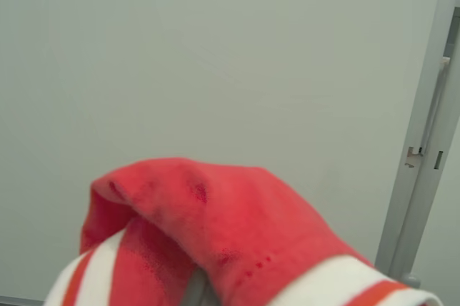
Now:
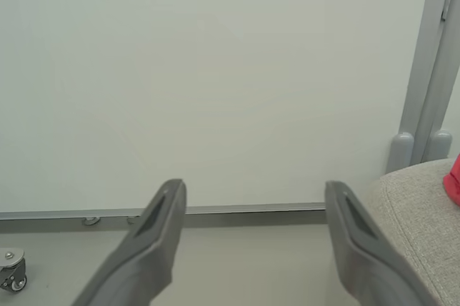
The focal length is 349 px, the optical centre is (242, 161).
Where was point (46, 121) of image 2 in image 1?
[54, 216]
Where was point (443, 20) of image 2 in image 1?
[413, 183]
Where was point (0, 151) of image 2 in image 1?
[2, 235]
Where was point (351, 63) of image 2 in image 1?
[334, 207]
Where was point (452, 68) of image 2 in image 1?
[420, 223]
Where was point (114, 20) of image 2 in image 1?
[139, 143]
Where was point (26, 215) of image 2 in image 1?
[6, 300]
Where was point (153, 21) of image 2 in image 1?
[172, 150]
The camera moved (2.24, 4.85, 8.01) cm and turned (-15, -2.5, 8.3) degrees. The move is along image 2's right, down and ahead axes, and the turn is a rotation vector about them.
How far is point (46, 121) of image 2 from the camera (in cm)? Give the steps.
Same point in image 1: (54, 216)
Lens distortion: small
With the camera's turn undone = (54, 216) rotated by (15, 2.5, -8.3) degrees = (79, 149)
Parallax in x = 79 - 46 = 33 px
Pixels from centre = 79 - 242 = -163 px
Depth = (focal length × move right - pixels from centre × move ahead) / parallax = (349 × 2.24 - (-163) × 8.01) / 33 = (781.76 - (-1305.63)) / 33 = 2087.39 / 33 = 63.3 cm
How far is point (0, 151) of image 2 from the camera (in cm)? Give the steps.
Same point in image 1: (2, 235)
Lens distortion: too large to triangulate
Estimated depth ≈ 66.7 cm
